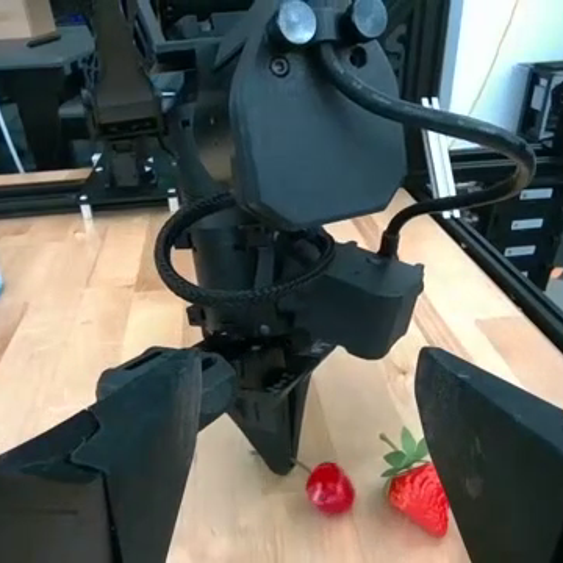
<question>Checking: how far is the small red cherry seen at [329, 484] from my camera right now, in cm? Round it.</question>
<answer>27 cm.</answer>
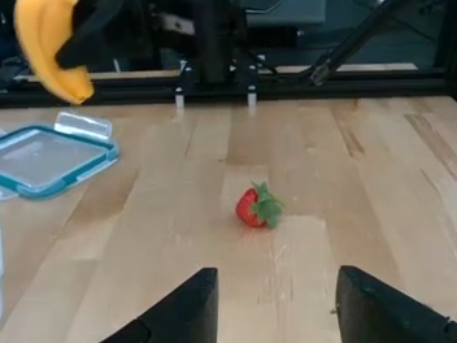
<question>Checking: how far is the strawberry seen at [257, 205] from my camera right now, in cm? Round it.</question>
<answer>36 cm.</answer>
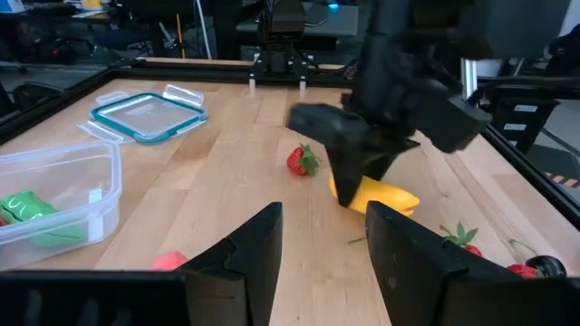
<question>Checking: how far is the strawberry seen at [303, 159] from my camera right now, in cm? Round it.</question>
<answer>36 cm.</answer>
